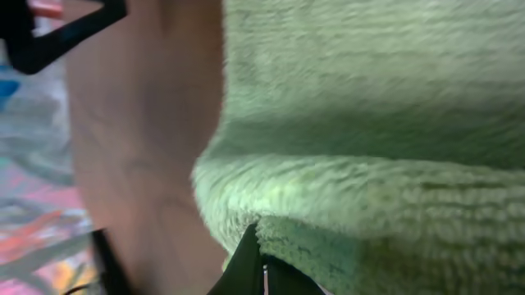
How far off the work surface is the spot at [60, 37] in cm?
6.4
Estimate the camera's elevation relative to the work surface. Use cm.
8.5
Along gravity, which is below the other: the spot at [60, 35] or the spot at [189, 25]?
spot at [189, 25]
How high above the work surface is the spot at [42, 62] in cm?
7.3
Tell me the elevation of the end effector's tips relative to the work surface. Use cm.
2.6
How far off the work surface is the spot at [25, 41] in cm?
8.0
